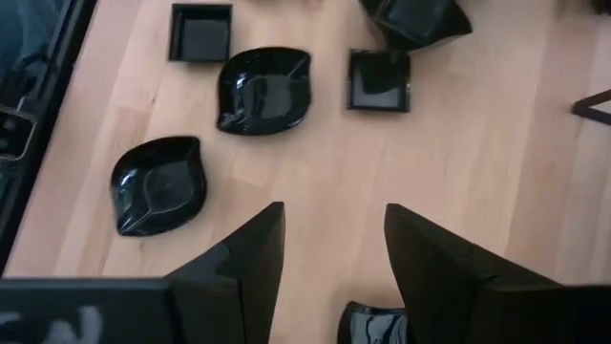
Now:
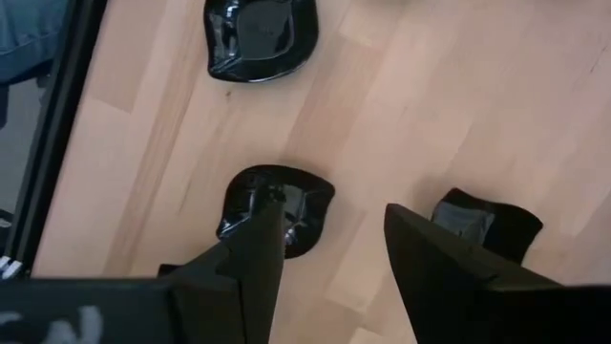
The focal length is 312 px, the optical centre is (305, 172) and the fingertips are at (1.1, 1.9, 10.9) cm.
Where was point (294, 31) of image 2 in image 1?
[192, 182]
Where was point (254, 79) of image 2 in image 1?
[158, 232]
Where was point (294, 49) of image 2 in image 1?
[194, 197]
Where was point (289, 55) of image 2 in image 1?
[191, 203]
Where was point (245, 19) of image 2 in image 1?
[148, 181]
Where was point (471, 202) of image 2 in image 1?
[378, 310]
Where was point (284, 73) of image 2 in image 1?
[184, 222]
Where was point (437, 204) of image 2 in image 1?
[344, 315]
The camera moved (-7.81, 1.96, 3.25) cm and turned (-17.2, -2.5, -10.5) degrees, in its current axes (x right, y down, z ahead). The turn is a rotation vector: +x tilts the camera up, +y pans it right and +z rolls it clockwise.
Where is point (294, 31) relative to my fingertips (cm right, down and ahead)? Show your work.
Same point in image 1: (192, 182)
Lens distortion: small
Corrected for the turn = (192, 182) rotated by (17.2, 2.5, 10.5) degrees = (211, 67)
Parallax in x = 211 - 294 = -83 px
Pixels from centre = 211 - 305 = -94 px
Depth = (focal length * move right - pixels from centre * move ahead) / parallax = (312 * (-7.81) - (-94) * 3.25) / (-83) = (-2436.72 - (-305.5)) / (-83) = -2131.22 / (-83) = 25.7 cm
Right of the camera = (x - centre x) * depth / focal length = (294 - 305) * 25.7 / 312 = -0.9 cm
Down from the camera = (y - centre y) * depth / focal length = (31 - 172) * 25.7 / 312 = -11.6 cm
Offset = (right, down, depth) - fingertips = (-0.9, -11.6, 25.7) - (1.1, 1.9, 10.9) = (-2.0, -13.5, 14.8) cm
Between the fingers? no
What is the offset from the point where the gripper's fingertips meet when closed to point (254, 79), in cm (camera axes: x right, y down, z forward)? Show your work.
Same point in image 1: (158, 232)
Lens distortion: small
Corrected for the turn = (158, 232) rotated by (17.2, 2.5, 10.5) degrees = (175, 112)
Parallax in x = 175 - 254 = -79 px
Pixels from centre = 175 - 305 = -130 px
Depth = (focal length * move right - pixels from centre * move ahead) / parallax = (312 * (-7.81) - (-130) * 3.25) / (-79) = (-2436.72 - (-422.5)) / (-79) = -2014.22 / (-79) = 25.5 cm
Right of the camera = (x - centre x) * depth / focal length = (254 - 305) * 25.5 / 312 = -4.2 cm
Down from the camera = (y - centre y) * depth / focal length = (79 - 172) * 25.5 / 312 = -7.6 cm
Offset = (right, down, depth) - fingertips = (-4.2, -7.6, 25.5) - (1.1, 1.9, 10.9) = (-5.3, -9.5, 14.6) cm
Between the fingers? no
